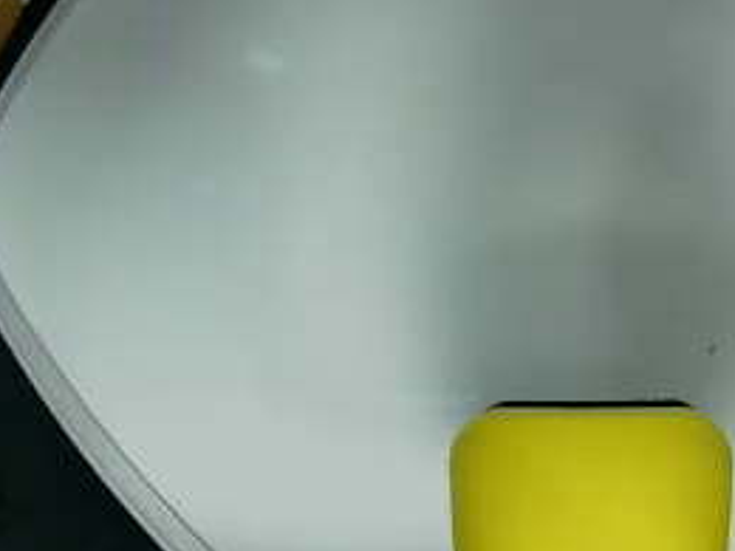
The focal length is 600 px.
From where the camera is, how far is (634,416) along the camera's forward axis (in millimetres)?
88

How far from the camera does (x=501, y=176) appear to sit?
167mm

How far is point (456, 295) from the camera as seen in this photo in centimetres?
16.9

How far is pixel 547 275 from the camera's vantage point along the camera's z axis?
161 mm

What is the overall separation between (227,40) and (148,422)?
13.4 cm

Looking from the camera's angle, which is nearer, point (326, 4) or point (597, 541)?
point (597, 541)

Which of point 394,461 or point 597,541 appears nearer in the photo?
point 597,541

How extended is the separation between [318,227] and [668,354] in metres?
0.111

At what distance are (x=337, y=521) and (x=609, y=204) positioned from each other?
126mm

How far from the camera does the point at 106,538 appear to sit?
210mm

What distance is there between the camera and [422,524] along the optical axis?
168 mm

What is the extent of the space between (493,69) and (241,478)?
150mm

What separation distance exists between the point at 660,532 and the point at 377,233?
0.119 m

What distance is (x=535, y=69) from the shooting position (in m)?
0.167

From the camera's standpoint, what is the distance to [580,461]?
0.290 ft

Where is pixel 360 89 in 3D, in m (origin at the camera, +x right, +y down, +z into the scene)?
(-0.005, -0.058, 0.184)

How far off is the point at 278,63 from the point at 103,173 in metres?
0.082

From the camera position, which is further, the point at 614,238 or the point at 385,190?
the point at 385,190

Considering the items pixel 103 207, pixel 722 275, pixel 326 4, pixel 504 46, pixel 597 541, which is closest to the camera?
pixel 597 541

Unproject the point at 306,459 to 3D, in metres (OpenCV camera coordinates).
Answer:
(-0.021, 0.055, 0.182)

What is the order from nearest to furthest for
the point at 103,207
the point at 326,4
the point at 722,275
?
the point at 722,275 < the point at 326,4 < the point at 103,207

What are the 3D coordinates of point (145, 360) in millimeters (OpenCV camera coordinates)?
(-82, 26, 205)

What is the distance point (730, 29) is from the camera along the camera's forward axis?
0.148 meters
